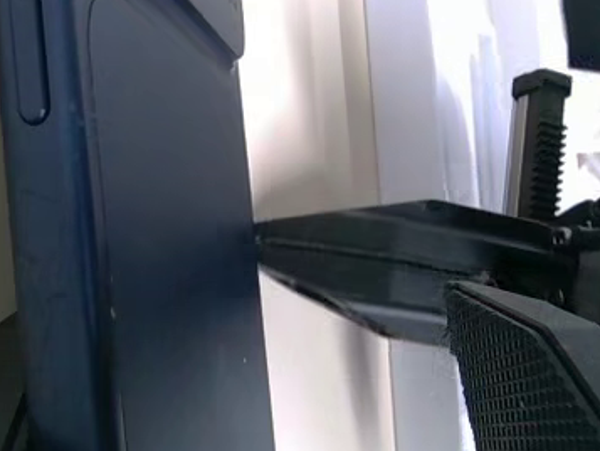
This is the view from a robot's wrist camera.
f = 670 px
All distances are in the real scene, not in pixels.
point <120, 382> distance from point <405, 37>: 18.7 centimeters.
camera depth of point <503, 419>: 8.6 centimeters.
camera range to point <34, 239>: 6.2 centimeters.
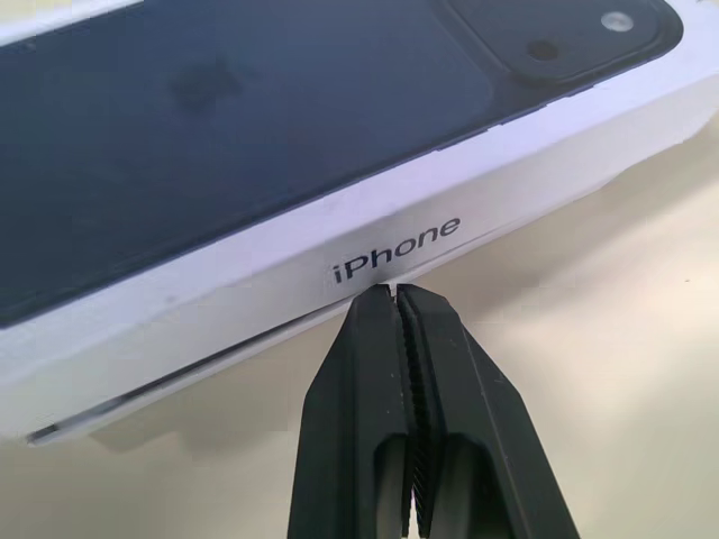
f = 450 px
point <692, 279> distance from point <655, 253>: 1.3 centimeters.
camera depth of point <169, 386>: 10.2 centimeters.
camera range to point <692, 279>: 13.4 centimeters.
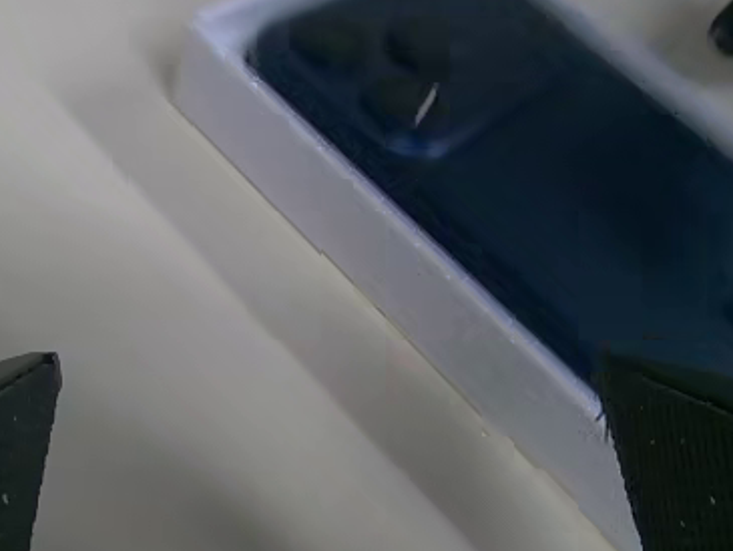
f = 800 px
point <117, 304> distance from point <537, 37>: 11.0 centimeters.
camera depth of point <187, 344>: 12.9 centimeters.
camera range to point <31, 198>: 13.4 centimeters.
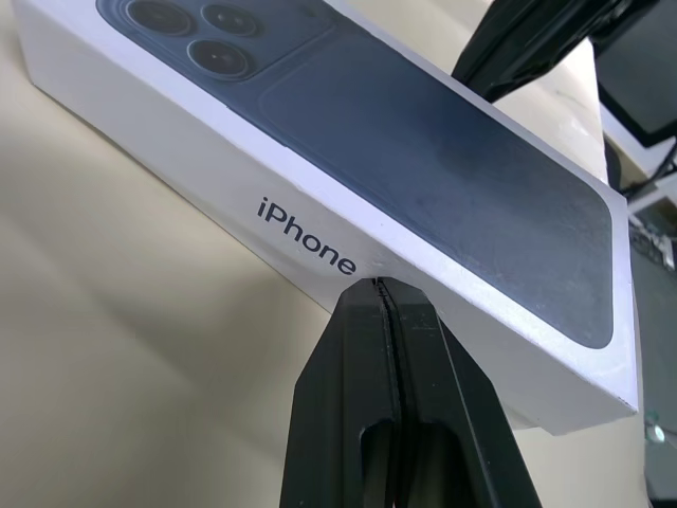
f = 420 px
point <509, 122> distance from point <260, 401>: 12.0 centimeters.
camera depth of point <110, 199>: 11.0 centimeters.
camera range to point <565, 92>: 34.2 centimeters.
